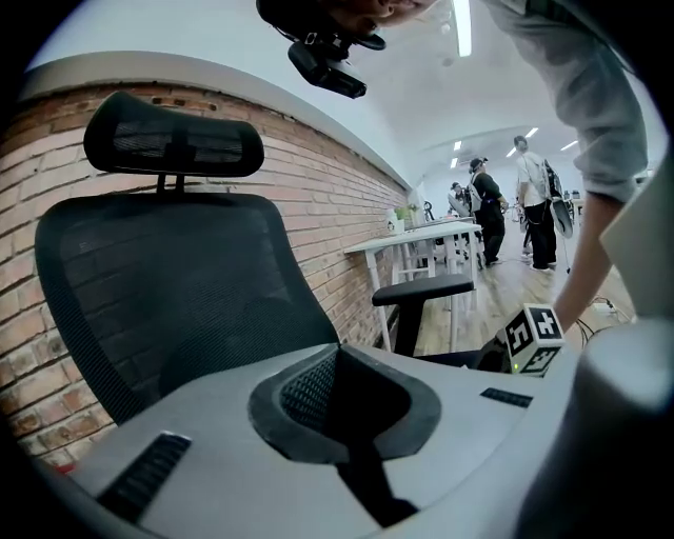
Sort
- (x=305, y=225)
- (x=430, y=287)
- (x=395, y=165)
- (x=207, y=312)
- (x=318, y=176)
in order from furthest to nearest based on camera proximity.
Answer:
(x=395, y=165)
(x=318, y=176)
(x=305, y=225)
(x=430, y=287)
(x=207, y=312)

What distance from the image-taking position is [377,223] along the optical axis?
145.5cm

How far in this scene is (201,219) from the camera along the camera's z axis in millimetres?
269

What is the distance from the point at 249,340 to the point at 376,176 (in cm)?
194.5

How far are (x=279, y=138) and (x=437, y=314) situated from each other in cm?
174.5

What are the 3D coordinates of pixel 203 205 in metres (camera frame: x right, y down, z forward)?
(-0.318, -0.141, 0.282)

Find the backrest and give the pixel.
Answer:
[170, 283]

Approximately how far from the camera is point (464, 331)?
3.142ft

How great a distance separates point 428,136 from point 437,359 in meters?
4.368

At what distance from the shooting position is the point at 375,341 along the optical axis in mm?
1109

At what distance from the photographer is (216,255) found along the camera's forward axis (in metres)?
0.277

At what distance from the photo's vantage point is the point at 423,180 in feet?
12.746

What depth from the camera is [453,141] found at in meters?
2.564

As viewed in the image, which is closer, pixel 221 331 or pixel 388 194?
pixel 221 331

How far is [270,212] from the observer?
1.469 feet

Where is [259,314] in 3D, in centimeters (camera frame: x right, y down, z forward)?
(-17.6, 10.3, 30.9)

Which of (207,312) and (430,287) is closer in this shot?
(207,312)

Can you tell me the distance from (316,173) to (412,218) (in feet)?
8.200
